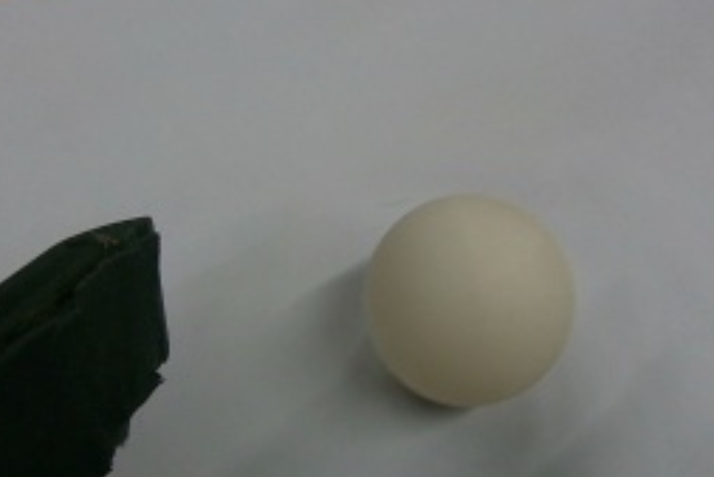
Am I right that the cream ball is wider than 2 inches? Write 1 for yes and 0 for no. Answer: 0
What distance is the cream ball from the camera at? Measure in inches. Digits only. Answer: 4.0
